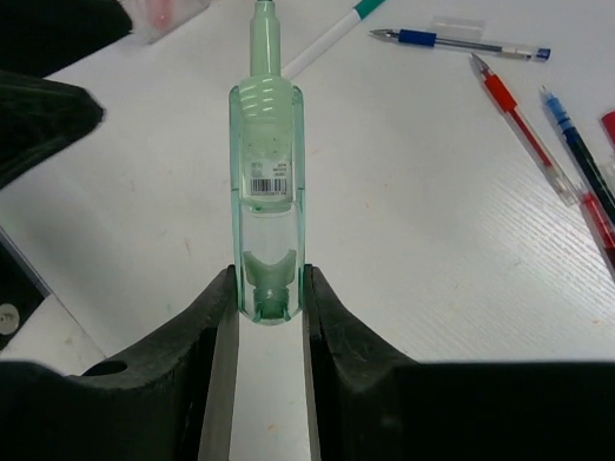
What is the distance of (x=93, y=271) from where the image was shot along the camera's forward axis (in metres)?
0.424

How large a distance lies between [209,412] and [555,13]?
0.386 metres

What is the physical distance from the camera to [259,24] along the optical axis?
158 mm

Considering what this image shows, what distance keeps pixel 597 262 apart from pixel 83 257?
16.62 inches

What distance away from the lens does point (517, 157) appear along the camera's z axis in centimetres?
34.4

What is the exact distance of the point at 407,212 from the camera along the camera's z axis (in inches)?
14.16

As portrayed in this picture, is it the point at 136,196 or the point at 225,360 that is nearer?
the point at 225,360

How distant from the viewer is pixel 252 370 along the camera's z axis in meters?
0.374

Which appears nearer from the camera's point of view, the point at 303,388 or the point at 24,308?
the point at 303,388

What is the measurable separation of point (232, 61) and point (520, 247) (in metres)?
0.285

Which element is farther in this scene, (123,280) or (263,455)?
(123,280)

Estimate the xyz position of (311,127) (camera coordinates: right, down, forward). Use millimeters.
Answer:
(3, -86, 388)

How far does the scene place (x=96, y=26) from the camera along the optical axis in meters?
0.179

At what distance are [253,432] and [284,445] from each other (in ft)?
0.086

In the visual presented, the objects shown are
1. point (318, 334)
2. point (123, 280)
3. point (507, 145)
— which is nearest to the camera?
point (318, 334)

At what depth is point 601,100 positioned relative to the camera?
13.18 inches

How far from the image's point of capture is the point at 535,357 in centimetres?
32.6

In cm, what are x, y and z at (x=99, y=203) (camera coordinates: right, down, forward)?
(-19.7, -2.6, 43.2)

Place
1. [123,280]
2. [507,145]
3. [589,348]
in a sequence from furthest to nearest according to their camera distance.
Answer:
[123,280] → [507,145] → [589,348]

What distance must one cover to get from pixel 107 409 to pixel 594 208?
1.157 ft

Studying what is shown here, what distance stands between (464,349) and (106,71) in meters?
0.411

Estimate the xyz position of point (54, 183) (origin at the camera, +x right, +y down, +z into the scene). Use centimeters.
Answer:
(-25.1, -4.7, 44.9)

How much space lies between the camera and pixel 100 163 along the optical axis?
1.436 feet
